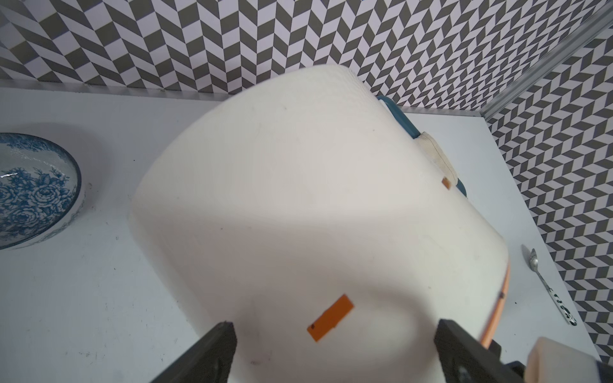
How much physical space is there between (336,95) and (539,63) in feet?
2.394

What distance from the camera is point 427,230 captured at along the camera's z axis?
12.0 cm

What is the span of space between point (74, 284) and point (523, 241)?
2.724 ft

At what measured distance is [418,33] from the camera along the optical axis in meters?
0.395

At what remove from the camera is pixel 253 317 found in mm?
97

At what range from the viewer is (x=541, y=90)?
0.568 meters

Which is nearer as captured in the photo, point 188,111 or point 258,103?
point 258,103

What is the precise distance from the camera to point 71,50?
0.952 feet

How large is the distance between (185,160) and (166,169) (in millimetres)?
11

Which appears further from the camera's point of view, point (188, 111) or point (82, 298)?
point (188, 111)

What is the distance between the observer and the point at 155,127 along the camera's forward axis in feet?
1.092

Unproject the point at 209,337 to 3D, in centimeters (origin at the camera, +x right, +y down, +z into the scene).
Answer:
(-4.2, 4.6, 7.9)

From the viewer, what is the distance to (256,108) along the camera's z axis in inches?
4.62

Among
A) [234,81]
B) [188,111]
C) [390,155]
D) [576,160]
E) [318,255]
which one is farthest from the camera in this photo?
[576,160]

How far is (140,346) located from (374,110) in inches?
13.48

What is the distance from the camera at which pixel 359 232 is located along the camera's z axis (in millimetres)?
108

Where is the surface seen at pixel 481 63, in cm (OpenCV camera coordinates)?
(36.9, -30.9, 50.2)

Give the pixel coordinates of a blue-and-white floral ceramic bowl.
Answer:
(33, 189)
